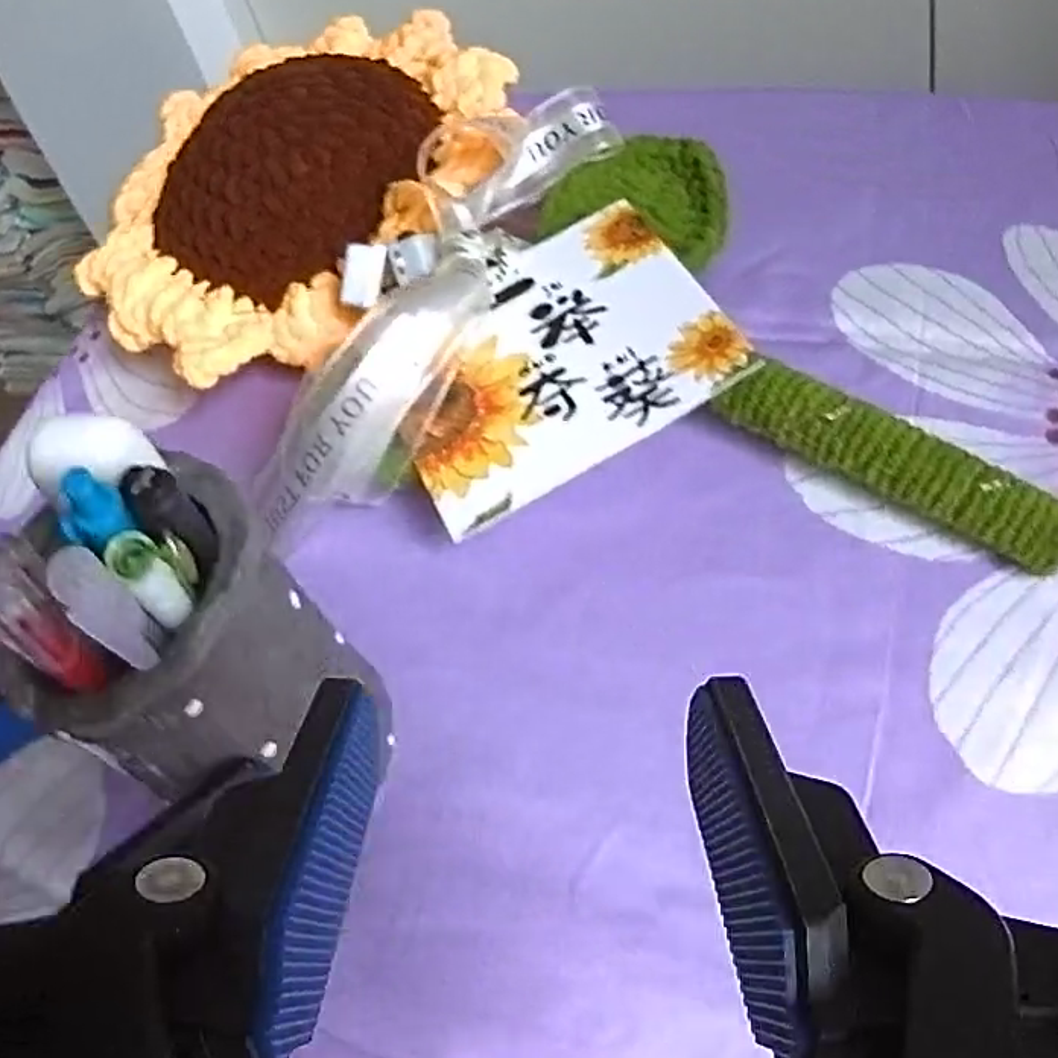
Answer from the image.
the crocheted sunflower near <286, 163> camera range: 13.6 inches
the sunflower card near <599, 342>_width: 4.0 inches
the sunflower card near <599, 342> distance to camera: 12.0 inches
